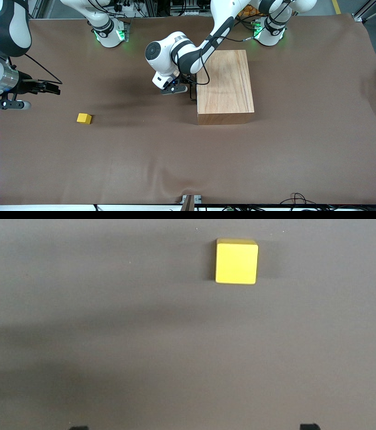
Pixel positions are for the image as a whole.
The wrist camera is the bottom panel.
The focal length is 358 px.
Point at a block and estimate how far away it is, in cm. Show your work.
Position in the image: (237, 262)
Edges: (235, 284), (237, 240)
Span in the image = √((237 − 235)² + (284 − 240)²) = 44 px
Real span ≈ 5.5 cm
Depth = focal length × real span / span in the image = 358 × 5.5 / 44 = 44.8 cm
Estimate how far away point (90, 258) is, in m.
0.483
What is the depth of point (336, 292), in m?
0.499
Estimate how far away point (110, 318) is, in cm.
50.9
